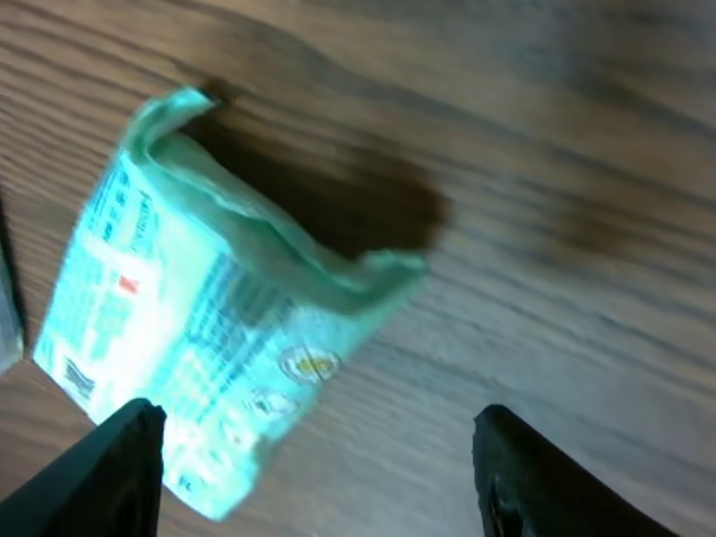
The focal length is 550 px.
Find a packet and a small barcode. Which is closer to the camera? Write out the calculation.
Packet: at (201, 318), depth ≈ 11.6 cm
Small barcode: at (80, 377), depth ≈ 15.0 cm
Comparison: 11.6 < 15.0
Closer to the camera: packet
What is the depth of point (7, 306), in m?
0.188
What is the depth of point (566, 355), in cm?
11.8
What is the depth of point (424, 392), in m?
0.138
